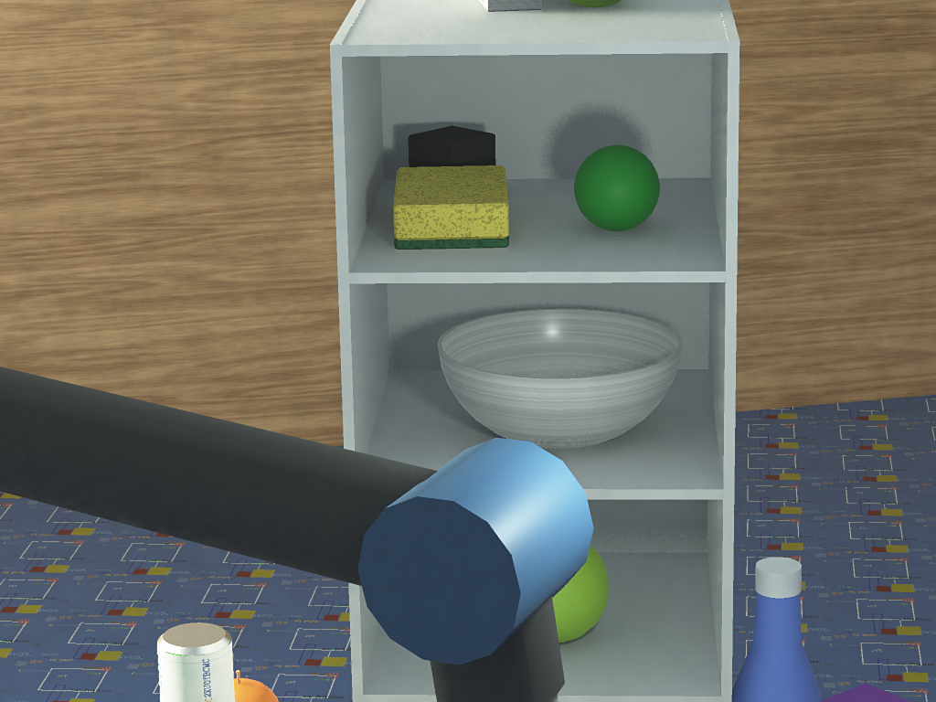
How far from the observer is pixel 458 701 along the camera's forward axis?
3.818 feet

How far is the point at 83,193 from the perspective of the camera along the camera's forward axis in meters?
4.855

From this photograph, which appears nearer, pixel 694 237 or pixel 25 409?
pixel 25 409

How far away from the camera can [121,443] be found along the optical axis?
1.213 m

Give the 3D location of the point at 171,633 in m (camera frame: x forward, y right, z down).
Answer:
(1.840, -0.213, 0.203)

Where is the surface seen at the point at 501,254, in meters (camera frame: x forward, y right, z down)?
(1.645, 0.021, -0.062)

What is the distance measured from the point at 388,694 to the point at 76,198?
10.752 feet

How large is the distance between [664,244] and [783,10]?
3469 mm

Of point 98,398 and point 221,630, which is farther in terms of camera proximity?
point 221,630

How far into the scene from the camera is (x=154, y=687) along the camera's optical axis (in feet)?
13.142

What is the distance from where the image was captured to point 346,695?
3966 millimetres

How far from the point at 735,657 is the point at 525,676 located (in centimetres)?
296.5

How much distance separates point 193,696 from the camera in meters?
1.822

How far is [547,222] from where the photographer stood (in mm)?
1724

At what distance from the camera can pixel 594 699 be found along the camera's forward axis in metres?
1.685

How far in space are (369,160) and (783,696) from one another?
45.5 centimetres

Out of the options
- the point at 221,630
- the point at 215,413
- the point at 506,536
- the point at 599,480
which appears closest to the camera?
the point at 506,536

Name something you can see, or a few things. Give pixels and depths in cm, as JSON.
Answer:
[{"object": "ball", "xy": [616, 187], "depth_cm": 166.5}]
